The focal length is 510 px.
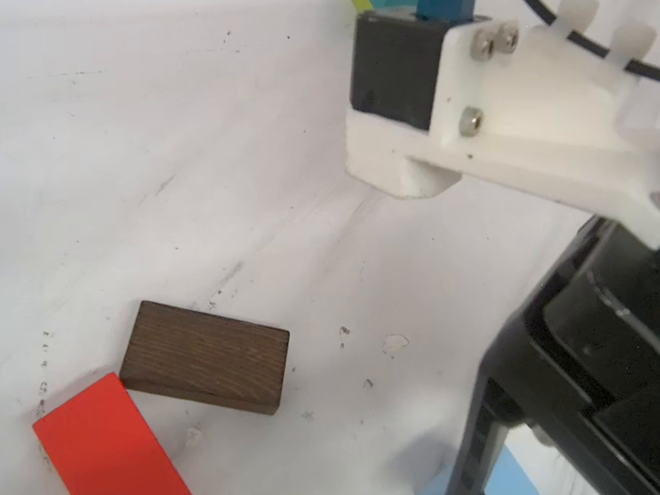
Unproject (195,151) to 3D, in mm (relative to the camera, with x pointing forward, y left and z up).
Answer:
(254, 67, 44)

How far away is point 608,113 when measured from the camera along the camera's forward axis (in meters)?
0.121

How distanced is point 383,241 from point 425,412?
80 mm

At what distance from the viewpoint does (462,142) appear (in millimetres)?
137

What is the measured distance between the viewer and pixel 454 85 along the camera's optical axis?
0.131 meters

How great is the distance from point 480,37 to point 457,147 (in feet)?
0.084

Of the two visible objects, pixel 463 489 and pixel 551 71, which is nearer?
pixel 551 71

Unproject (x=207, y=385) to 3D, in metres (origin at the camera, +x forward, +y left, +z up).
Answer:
(0.189, 0.046, -0.048)

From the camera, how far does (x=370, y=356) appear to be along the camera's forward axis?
228 millimetres

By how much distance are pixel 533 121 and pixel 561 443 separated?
7.3cm

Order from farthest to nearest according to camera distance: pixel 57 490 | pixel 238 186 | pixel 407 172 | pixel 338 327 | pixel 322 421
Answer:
pixel 238 186, pixel 338 327, pixel 322 421, pixel 57 490, pixel 407 172

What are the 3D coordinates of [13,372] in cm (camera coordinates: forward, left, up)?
(18.8, 11.8, -4.3)

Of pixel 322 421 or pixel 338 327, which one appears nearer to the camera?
pixel 322 421

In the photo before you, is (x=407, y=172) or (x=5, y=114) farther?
(x=5, y=114)

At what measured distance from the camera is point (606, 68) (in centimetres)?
12.0

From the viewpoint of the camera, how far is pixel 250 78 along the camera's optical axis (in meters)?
0.287

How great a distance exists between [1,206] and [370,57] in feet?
0.561

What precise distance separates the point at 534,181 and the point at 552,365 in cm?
4.2

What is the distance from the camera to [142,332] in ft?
0.631

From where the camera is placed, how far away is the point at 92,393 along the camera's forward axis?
7.04 inches

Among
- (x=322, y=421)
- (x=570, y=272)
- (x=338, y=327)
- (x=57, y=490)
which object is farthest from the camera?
(x=338, y=327)

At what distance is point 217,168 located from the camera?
253 mm

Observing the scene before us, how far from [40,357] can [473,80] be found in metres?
0.178
